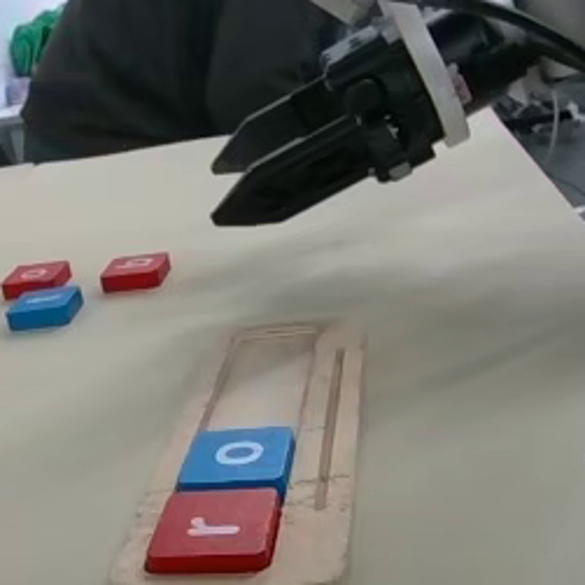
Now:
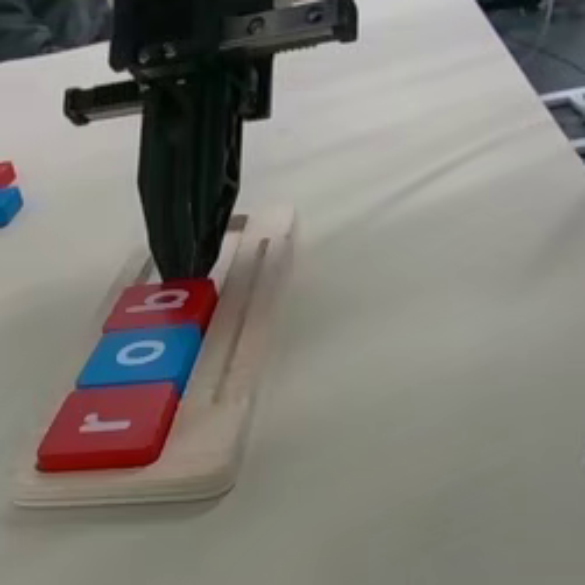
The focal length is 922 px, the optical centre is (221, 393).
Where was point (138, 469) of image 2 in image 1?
[251, 575]
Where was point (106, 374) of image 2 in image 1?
[206, 473]
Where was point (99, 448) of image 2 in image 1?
[209, 553]
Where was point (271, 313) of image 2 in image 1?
[358, 424]
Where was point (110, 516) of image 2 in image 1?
out of view
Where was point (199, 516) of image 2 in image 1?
out of view
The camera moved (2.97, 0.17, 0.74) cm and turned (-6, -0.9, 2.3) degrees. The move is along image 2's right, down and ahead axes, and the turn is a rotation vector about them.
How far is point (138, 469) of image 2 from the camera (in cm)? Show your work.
Match in image 1: (251, 575)
Lens distortion: small
With the camera's turn undone = (251, 575) rotated by (6, 0.9, -2.3) degrees = (270, 475)
Shift in x = 270 - 138 = 132 px
Pixels from centre = 270 - 221 = 49 px
Depth = (focal length * move right - pixels from centre * move ahead) / shift = (922 * 2.97 - 49 * 0.74) / 132 = (2738.34 - 36.26) / 132 = 2702.08 / 132 = 20.5 cm
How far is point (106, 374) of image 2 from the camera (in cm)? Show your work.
Match in image 1: (206, 473)
Lens distortion: small
With the camera's turn undone = (206, 473) rotated by (6, 0.9, -2.3) degrees = (222, 377)
Shift in x = 222 - 106 = 116 px
Pixels from centre = 222 - 221 = 1 px
Depth = (focal length * move right - pixels from centre * move ahead) / shift = (922 * 2.97 - 1 * 0.74) / 116 = (2738.34 - 0.74) / 116 = 2737.6 / 116 = 23.6 cm
